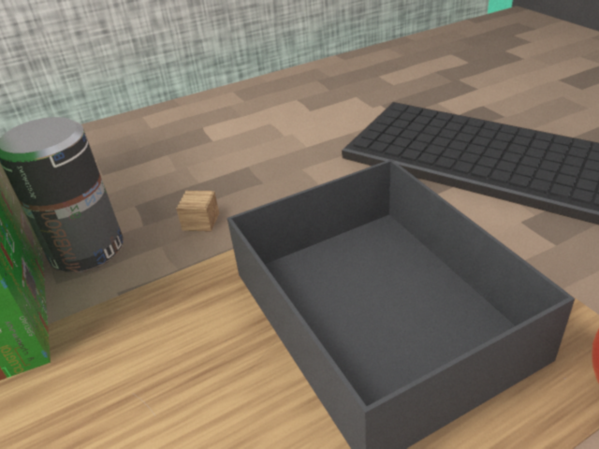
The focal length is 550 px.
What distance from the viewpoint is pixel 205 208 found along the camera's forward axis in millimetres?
507

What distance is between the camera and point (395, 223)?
19.77 inches

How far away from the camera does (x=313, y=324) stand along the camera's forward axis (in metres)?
0.415

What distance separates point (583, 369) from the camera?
14.35 inches

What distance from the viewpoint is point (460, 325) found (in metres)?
0.401

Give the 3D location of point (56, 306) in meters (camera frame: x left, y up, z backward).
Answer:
(0.200, -0.067, -0.463)

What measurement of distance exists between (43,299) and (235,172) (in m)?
0.234

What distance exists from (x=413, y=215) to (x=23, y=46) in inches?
22.51

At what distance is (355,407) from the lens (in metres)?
0.298

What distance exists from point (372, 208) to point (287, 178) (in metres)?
0.124

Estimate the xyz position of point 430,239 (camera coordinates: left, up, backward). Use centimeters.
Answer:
(-11.1, -1.3, -46.2)

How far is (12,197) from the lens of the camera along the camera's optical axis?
0.469 m

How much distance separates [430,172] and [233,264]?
22.1 centimetres

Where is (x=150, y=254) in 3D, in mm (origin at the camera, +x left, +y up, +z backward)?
(135, -28, -505)

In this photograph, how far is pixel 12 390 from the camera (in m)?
0.396

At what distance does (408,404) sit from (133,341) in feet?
0.723

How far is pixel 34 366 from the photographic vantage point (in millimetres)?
407

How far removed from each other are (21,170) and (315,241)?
0.239m
